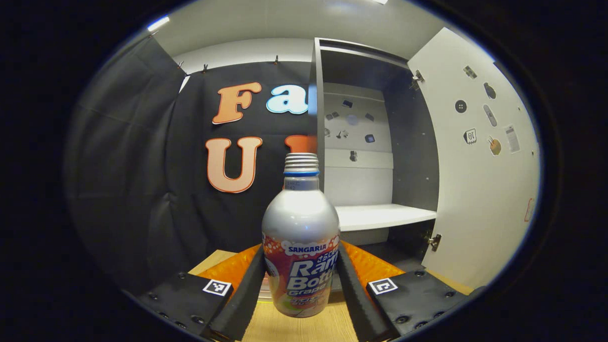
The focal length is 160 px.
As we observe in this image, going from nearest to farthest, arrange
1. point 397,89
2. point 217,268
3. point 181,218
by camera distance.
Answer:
point 217,268, point 397,89, point 181,218

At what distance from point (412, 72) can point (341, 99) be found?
1.107ft

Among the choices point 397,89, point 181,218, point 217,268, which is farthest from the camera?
point 181,218

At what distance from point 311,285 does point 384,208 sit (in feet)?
1.429

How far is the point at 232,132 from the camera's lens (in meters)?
0.703

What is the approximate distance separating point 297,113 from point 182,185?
73.6cm

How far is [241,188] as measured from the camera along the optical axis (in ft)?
2.241

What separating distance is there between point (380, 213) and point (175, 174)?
3.047 ft

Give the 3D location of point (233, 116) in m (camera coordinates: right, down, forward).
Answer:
(-0.357, -0.318, 0.711)

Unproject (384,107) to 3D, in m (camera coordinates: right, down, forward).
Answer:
(0.361, -0.322, 0.600)

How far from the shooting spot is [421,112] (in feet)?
1.239

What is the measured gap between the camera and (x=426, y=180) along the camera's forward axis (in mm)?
376

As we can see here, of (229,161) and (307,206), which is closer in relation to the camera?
(307,206)

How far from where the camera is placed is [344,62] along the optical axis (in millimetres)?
413

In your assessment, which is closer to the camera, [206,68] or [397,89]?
[397,89]

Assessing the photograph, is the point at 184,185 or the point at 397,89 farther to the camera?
the point at 184,185

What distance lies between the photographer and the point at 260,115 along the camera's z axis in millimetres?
717

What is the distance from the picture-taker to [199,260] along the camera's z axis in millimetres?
635

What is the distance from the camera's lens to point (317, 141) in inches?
12.16

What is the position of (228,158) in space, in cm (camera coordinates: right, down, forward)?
(-35.7, -6.7, 69.3)

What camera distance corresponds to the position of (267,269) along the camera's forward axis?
0.110 m

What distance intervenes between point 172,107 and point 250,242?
997mm

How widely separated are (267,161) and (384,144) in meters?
0.503
